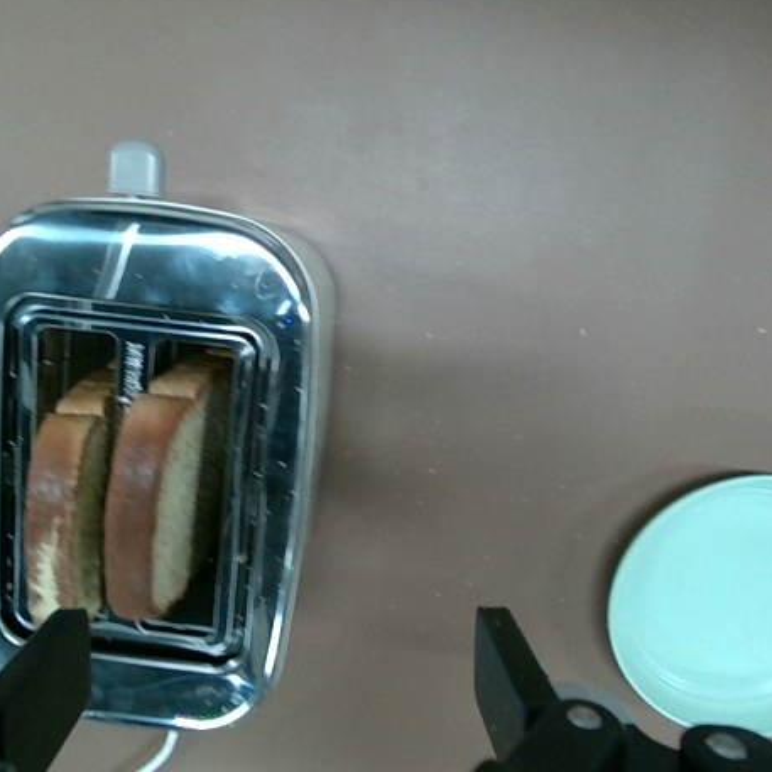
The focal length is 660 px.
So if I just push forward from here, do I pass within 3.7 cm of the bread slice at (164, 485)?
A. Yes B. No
B
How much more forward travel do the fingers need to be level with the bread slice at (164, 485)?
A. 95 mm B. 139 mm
A
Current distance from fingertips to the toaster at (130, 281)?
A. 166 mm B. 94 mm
A
